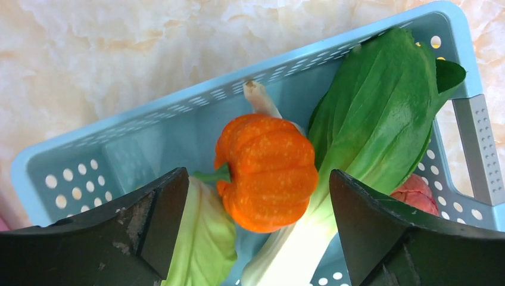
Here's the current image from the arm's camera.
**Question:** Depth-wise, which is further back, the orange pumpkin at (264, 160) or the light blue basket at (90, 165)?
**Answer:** The light blue basket is deeper.

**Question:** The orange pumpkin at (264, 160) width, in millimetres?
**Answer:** Somewhere near 62 millimetres.

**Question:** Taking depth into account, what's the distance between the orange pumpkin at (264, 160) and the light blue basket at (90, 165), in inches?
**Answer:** About 5.9 inches.

